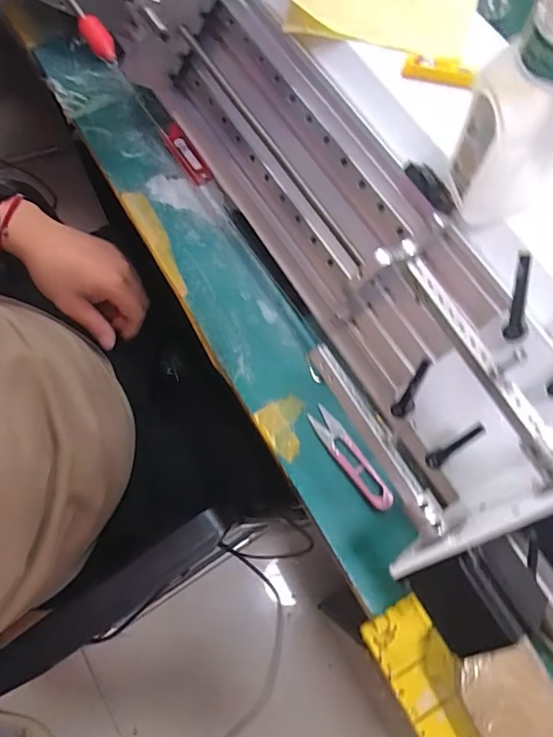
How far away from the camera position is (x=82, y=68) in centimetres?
56.9

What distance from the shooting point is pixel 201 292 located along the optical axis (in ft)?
1.575

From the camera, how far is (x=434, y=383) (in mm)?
386

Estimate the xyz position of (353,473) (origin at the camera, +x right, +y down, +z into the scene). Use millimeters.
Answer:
(67, 91, 424)

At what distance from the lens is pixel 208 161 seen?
524 millimetres

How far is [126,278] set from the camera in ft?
1.753

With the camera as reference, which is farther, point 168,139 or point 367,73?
point 168,139

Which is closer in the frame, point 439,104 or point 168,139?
point 439,104

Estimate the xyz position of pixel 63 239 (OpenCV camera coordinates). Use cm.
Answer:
(-21.9, -13.3, 51.4)

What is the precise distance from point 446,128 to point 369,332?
198 millimetres

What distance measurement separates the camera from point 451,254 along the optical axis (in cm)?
36.9

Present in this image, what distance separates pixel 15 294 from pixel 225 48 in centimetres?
32.5

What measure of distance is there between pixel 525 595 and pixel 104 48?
506mm

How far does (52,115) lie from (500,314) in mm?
1632

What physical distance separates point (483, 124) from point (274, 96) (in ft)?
0.682

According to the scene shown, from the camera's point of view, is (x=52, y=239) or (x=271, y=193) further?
(x=52, y=239)

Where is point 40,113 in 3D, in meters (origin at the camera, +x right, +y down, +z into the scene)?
(-0.728, -0.786, 1.550)

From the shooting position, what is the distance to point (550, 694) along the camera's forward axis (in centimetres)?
31.6

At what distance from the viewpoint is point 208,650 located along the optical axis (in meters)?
1.002

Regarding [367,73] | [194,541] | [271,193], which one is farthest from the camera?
[194,541]

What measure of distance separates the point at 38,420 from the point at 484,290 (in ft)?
1.114

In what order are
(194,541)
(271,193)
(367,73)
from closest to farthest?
(367,73), (271,193), (194,541)

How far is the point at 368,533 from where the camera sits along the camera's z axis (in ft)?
1.354
